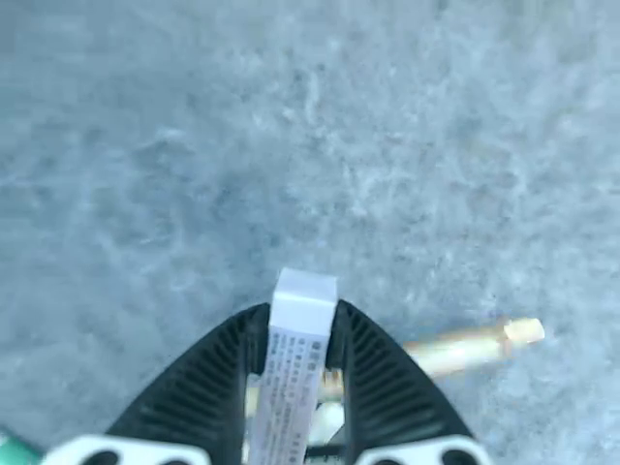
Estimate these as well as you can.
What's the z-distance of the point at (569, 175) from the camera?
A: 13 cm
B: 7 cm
A
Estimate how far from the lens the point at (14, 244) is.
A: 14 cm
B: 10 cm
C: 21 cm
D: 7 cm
A
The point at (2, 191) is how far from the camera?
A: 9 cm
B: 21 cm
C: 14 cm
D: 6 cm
C
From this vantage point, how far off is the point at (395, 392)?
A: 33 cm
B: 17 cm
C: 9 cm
C
